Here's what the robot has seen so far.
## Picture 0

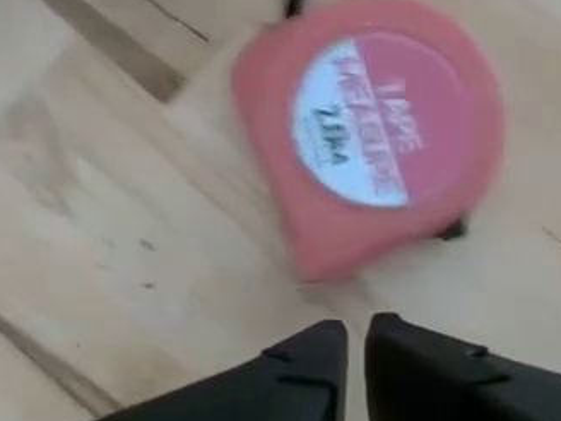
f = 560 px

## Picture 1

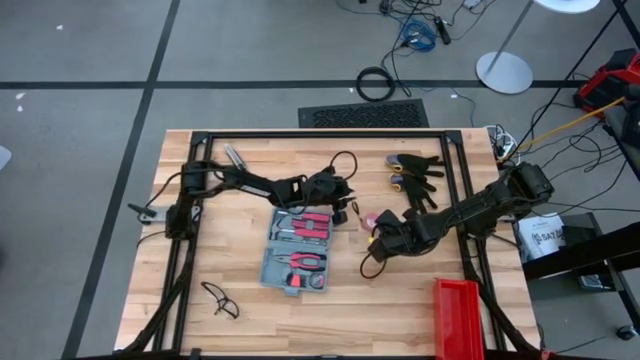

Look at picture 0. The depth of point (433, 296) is 14 cm.
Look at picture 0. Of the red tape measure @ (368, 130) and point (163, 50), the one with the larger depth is point (163, 50).
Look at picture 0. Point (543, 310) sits 14 cm from the camera.
